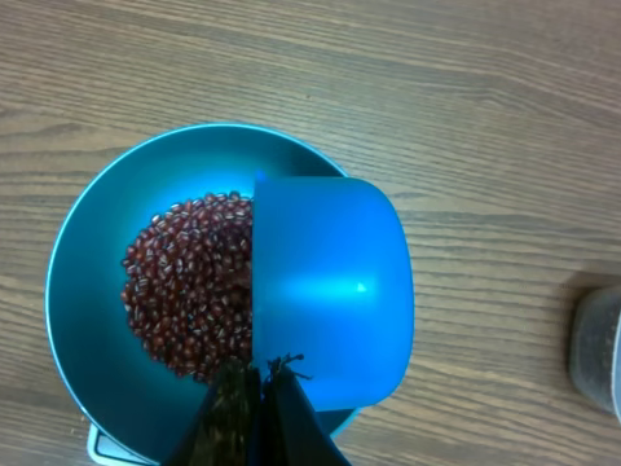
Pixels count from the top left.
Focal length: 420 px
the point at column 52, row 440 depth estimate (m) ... 0.272
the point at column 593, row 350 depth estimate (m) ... 0.295
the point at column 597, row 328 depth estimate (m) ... 0.296
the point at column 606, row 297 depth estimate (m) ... 0.303
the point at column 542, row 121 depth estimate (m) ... 0.338
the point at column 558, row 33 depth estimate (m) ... 0.344
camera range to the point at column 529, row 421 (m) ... 0.322
